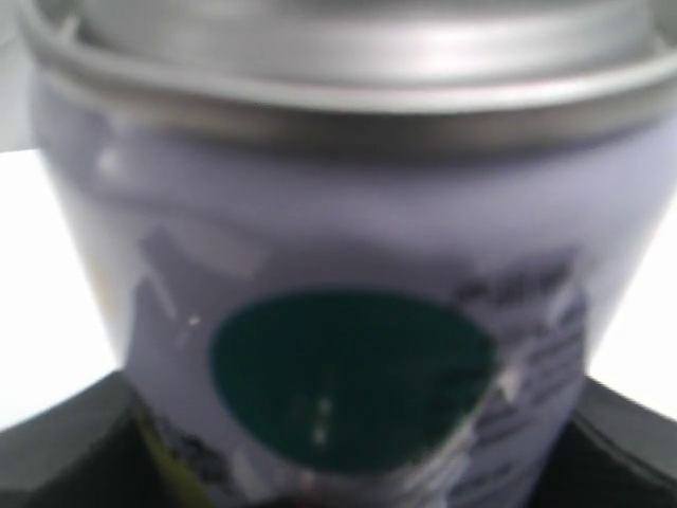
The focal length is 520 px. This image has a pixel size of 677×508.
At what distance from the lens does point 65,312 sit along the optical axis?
0.857ft

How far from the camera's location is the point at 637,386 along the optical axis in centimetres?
20.0

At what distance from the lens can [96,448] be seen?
0.227ft

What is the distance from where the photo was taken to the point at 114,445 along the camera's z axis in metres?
0.07

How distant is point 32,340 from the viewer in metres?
0.25

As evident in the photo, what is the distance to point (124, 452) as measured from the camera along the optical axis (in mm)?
76

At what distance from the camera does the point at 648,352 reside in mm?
211
